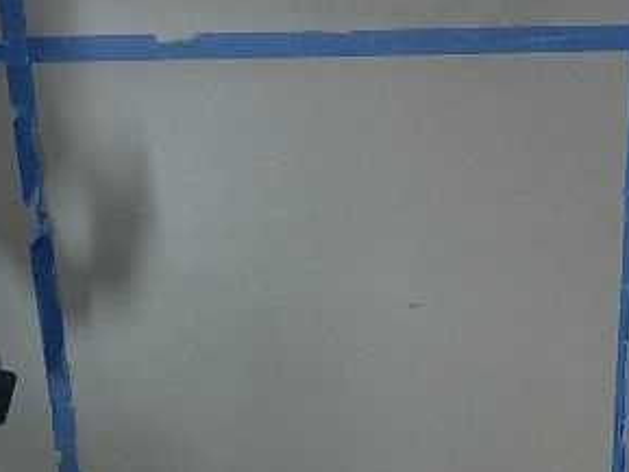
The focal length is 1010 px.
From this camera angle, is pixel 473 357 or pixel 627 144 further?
pixel 473 357

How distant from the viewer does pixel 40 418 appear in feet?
1.465

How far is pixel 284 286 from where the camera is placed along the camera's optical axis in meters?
0.420

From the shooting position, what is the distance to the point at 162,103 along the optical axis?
1.325 ft

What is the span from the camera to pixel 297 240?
414mm

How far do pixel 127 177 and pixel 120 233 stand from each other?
0.078 ft

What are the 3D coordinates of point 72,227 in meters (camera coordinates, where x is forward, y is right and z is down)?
(0.421, -0.096, -0.003)

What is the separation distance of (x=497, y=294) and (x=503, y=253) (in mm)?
18

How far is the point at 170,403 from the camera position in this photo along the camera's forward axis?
439mm

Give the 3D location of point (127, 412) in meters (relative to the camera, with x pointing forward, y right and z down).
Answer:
(0.442, -0.079, 0.075)

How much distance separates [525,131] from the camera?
0.393 meters

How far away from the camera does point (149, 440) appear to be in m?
0.445

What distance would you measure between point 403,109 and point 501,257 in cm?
7.2

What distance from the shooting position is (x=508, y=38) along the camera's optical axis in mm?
384

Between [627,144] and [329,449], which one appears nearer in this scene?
[627,144]

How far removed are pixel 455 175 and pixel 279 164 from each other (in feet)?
0.230

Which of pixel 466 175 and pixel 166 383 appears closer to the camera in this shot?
pixel 466 175

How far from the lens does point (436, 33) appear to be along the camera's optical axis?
1.267ft

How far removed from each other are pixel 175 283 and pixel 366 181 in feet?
0.295

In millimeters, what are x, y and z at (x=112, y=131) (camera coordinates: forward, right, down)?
(409, -78, -41)

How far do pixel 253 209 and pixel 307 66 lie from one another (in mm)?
62
